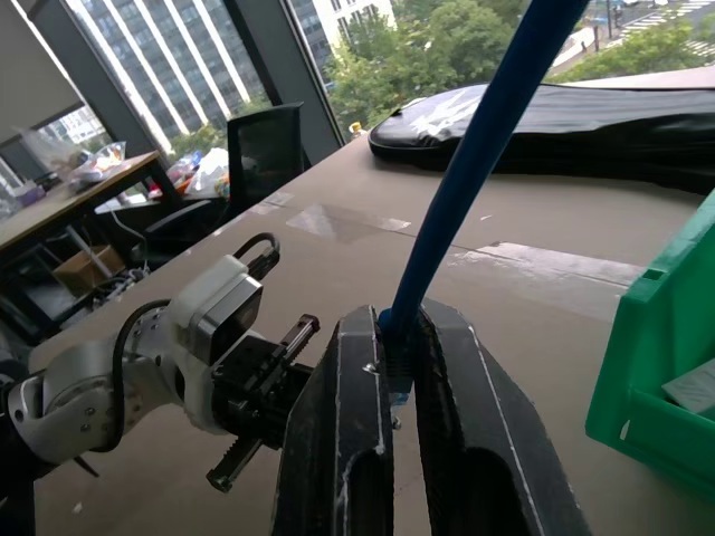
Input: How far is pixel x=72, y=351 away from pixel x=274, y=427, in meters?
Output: 0.148 m.
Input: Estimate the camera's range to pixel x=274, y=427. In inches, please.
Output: 9.4 in.
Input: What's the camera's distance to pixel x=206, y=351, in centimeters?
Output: 23.8 cm.
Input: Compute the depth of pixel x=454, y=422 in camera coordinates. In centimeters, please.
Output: 6.3 cm.
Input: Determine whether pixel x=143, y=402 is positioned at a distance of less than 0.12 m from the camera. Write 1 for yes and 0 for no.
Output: 0
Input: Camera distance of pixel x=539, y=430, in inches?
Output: 2.5 in.
